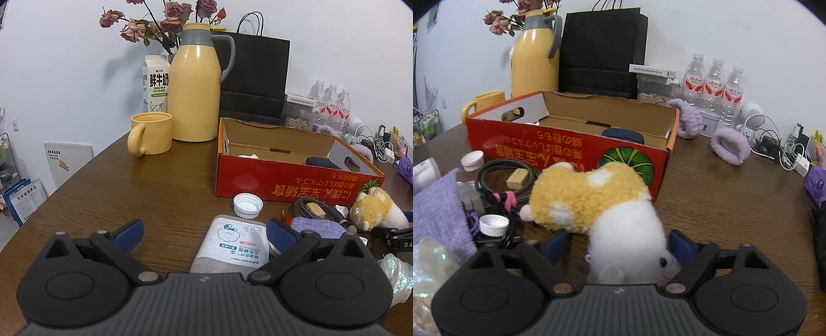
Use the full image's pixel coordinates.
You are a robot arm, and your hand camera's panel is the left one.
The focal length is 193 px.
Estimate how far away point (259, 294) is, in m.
0.049
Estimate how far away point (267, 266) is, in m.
0.065
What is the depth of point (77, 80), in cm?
67.4
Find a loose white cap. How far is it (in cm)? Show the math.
Location: (247, 203)
Endpoints: (233, 204), (262, 207)
Apparent size = √((262 − 233)² + (207 − 204)²) = 29 px
True size ≈ 3.9 cm
Depth = focal length × true size / apparent size = 193 × 3.9 / 29 = 26.0 cm
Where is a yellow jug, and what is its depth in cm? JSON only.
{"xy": [196, 87], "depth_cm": 41.8}
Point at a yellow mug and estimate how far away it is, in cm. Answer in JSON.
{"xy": [150, 132], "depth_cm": 38.0}
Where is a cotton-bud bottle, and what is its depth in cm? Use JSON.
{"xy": [237, 245], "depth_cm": 15.4}
